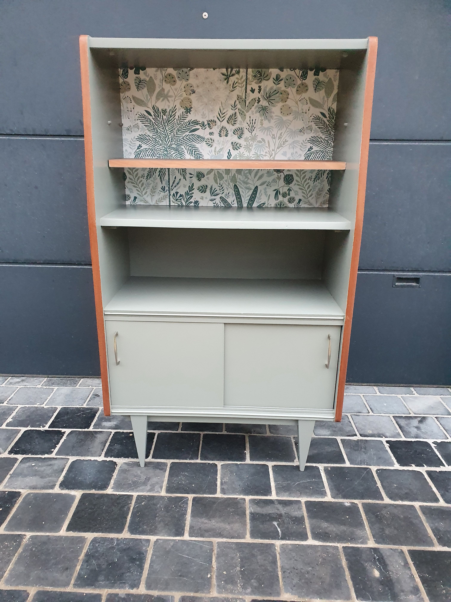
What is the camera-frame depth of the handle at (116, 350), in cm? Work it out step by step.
Opposite edges: (115, 331), (117, 365)
Actual size across the view ≈ 9.9 cm
Size in pixels = sqrt((117 - 115)^2 + (365 - 331)^2) = 34 px
Focal length ≈ 450 px
Depth = focal length * actual size / size in pixels = 450 * 9.9 / 34 = 131.0 cm
